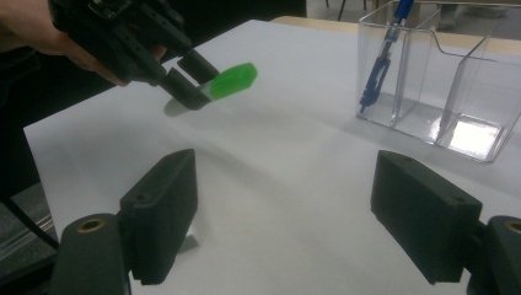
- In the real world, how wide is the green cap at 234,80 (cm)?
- 2.1 cm.
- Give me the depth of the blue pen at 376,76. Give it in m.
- 0.247 m.
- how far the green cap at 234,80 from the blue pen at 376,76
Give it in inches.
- 5.2 in.
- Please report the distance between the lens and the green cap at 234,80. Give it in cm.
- 21.5 cm.
